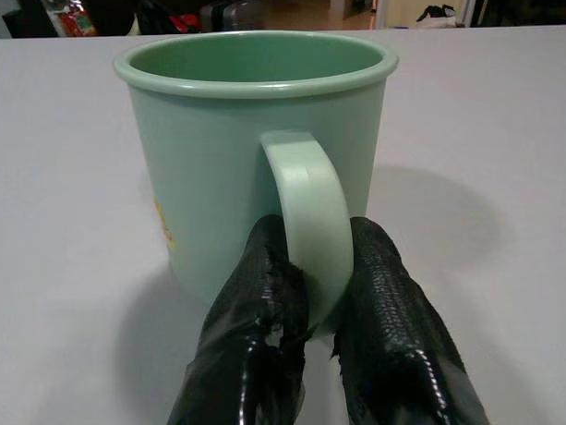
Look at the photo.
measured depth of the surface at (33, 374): 0.124 m
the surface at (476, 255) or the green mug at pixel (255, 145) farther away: the surface at (476, 255)
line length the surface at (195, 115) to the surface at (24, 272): 0.123 m
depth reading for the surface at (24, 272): 0.159 m
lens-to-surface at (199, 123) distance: 0.089 m
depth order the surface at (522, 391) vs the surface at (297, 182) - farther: the surface at (522, 391)
